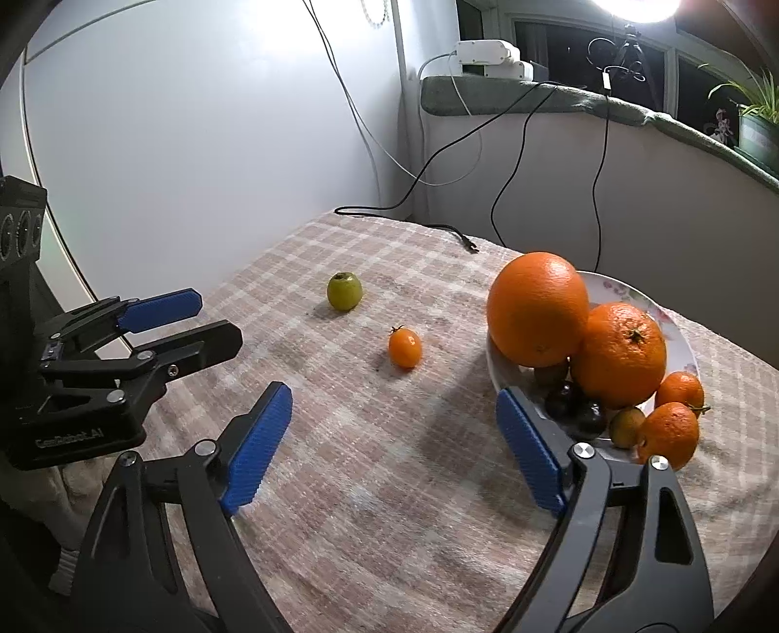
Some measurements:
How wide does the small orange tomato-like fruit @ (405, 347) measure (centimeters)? ~2.8 centimeters
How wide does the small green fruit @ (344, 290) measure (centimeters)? ~3.3 centimeters
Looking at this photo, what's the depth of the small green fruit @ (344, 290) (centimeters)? ~26.4 centimeters
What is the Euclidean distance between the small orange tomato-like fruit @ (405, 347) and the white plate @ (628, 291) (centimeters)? ~20.4 centimeters
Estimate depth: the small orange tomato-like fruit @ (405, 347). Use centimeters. ~21.4 centimeters
